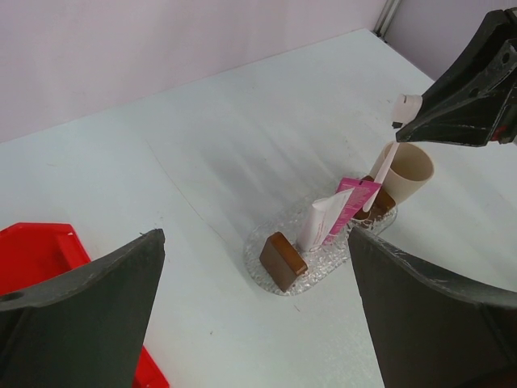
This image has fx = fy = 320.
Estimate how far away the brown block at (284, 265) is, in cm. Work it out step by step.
Physical size ~ 5.6 cm
Edge pixels: (266, 242), (295, 279)
Size in the image = sqrt((295 - 266)**2 + (279 - 242)**2) = 47 px
Distance from the camera = focal length * physical size / size in the image = 320 * 5.6 / 47 = 38.1 cm
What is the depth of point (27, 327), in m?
0.063
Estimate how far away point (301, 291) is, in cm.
43.6
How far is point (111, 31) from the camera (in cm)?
46.6
